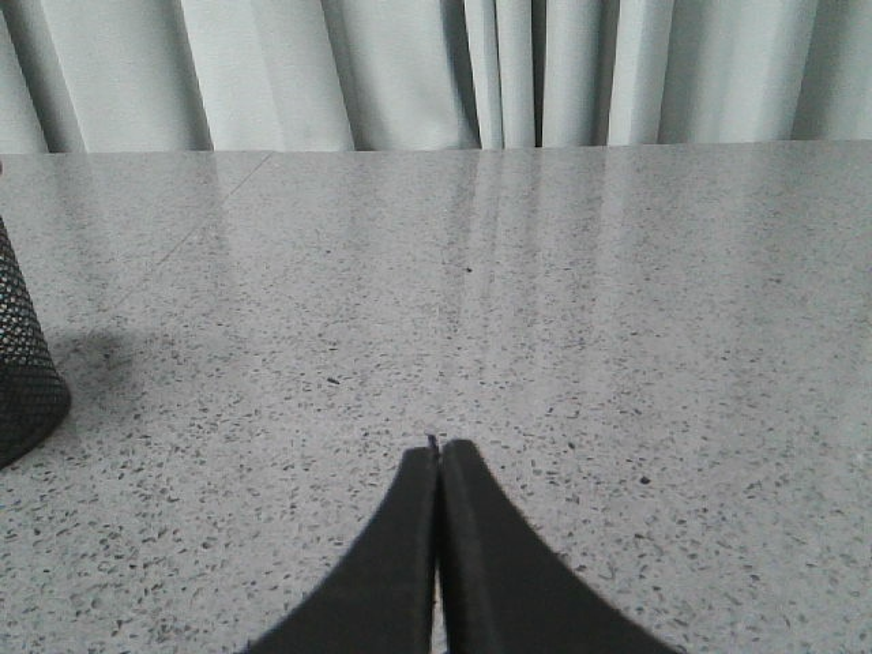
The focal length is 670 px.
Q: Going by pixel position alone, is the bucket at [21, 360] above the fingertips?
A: Yes
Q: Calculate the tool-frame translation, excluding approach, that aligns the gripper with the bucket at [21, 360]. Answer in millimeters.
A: 149 millimeters left and 29 millimeters down
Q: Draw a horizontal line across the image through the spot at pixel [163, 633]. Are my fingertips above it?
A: Yes
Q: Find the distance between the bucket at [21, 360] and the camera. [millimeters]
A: Roughly 241 millimeters
